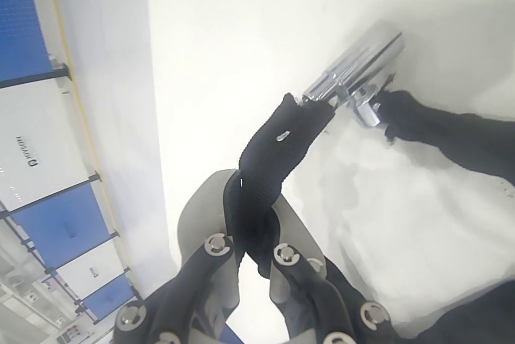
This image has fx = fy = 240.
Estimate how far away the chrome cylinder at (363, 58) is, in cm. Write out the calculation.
Actual span: about 4.6 cm
Edge pixels: (342, 106), (379, 23)
Span in pixels = sqrt((379 - 342)^2 + (106 - 23)^2) = 91 px
Distance = focal length * actual span / span in pixels = 240 * 4.6 / 91 = 12.1 cm
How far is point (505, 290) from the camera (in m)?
0.124
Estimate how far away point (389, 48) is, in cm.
10.8
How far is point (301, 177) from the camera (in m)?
0.197
